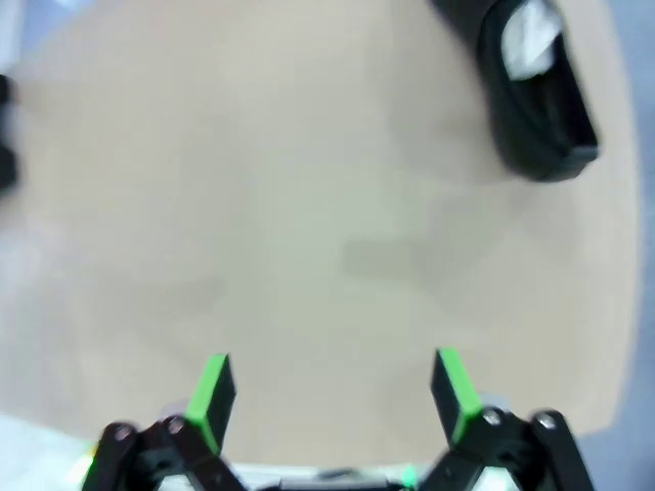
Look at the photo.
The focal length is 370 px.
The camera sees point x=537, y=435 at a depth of 7.8 cm.
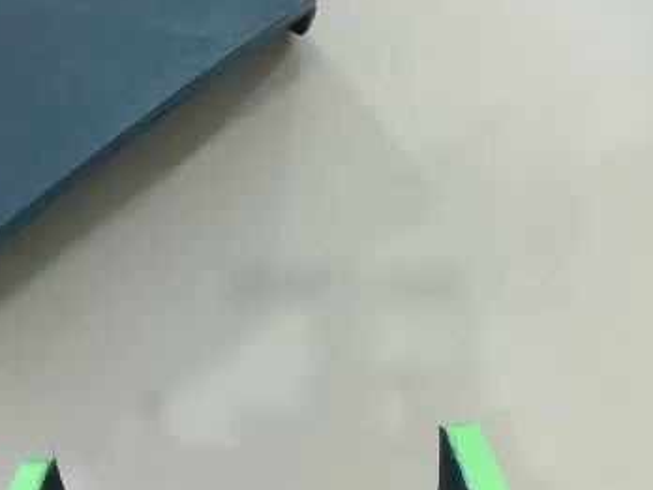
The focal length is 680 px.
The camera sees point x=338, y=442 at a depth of 23.8 cm.
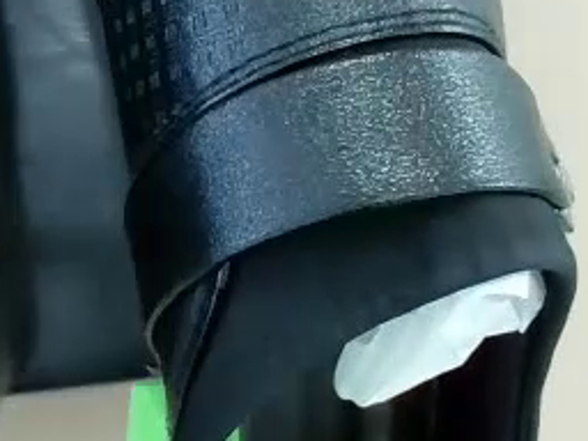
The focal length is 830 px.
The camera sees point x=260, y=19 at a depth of 11.0 cm.
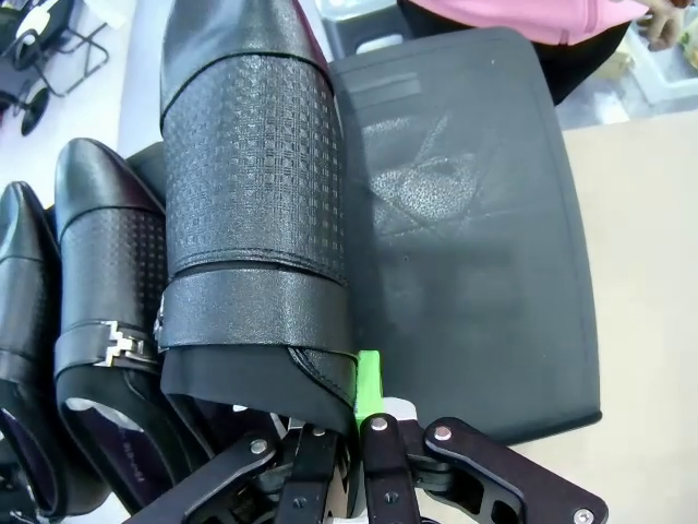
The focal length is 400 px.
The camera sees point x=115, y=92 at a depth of 163.6 cm.
